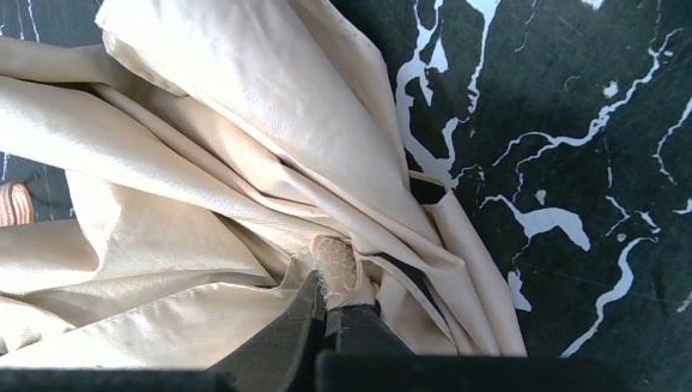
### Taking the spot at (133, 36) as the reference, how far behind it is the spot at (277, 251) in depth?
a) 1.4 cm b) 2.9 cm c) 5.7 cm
b

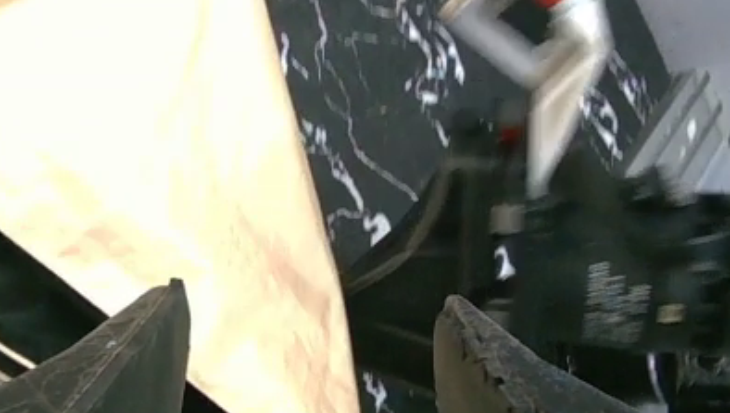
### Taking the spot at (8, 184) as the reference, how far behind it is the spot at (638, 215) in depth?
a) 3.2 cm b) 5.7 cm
b

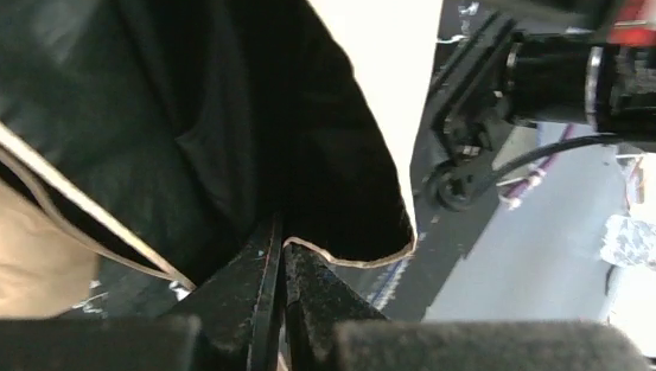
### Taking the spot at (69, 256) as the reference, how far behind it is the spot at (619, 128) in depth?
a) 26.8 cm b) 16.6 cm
b

